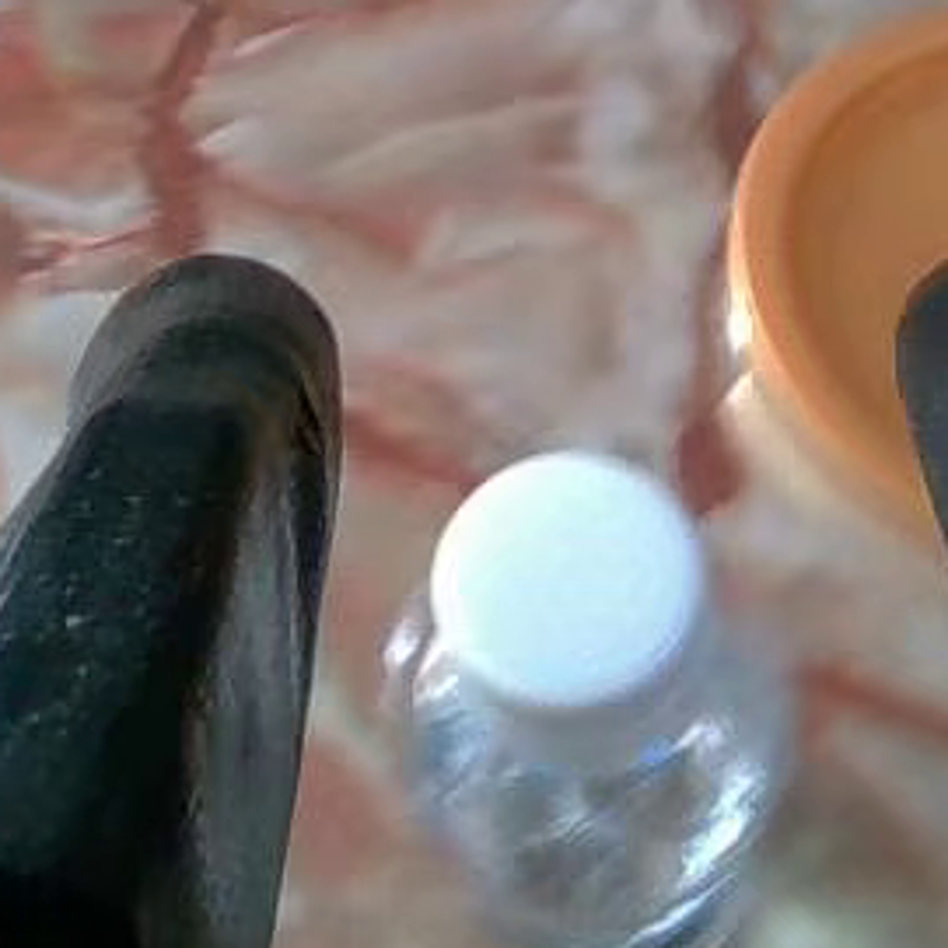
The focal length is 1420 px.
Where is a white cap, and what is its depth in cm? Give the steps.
Pixel: (571, 575)
Edges: (479, 486), (670, 696)
Span in pixels = √((670 - 479)² + (696 - 486)²) = 284 px
True span ≈ 3.1 cm
Distance from the camera = focal length × true span / span in pixels = 1420 × 3.1 / 284 = 15.5 cm
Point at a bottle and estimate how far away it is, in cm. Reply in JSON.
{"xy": [596, 729], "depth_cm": 14.8}
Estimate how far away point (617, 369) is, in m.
0.321
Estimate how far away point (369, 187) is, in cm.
35.4
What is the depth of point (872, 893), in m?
0.258
